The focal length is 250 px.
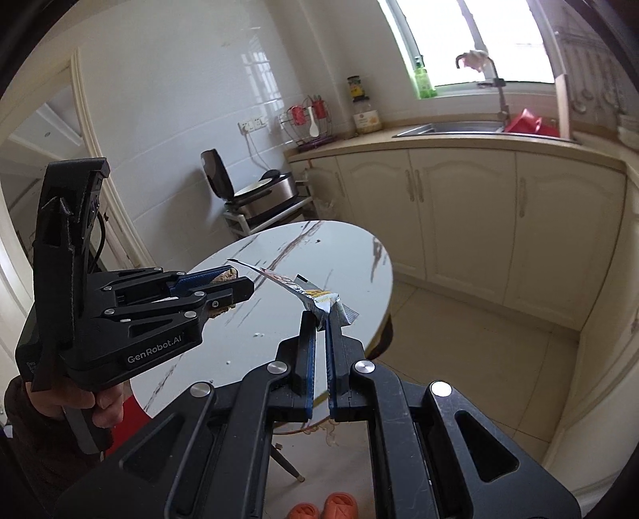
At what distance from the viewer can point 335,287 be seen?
375 mm

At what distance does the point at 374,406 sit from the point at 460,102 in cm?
145.1

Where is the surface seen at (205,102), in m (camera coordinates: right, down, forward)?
(-0.636, -0.875, 1.107)

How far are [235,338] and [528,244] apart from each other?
95.0 cm

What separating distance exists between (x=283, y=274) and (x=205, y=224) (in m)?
1.046

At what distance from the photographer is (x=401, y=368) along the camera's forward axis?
91.5 centimetres

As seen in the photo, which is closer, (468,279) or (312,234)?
(312,234)

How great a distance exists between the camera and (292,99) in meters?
1.400

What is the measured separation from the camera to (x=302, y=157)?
1.373 meters

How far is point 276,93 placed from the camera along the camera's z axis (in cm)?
132.9

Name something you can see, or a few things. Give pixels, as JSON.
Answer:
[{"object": "printed foil wrapper", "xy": [316, 298]}]

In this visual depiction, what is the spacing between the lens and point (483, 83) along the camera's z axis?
0.757m

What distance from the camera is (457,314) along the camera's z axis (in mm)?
1017

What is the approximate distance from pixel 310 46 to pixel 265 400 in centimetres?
181.5

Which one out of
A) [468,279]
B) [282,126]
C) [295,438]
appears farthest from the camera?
[282,126]

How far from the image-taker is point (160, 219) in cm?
114.2

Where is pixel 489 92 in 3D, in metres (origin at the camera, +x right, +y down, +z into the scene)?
(0.871, -0.822, 0.800)

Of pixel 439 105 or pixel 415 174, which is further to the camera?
pixel 439 105
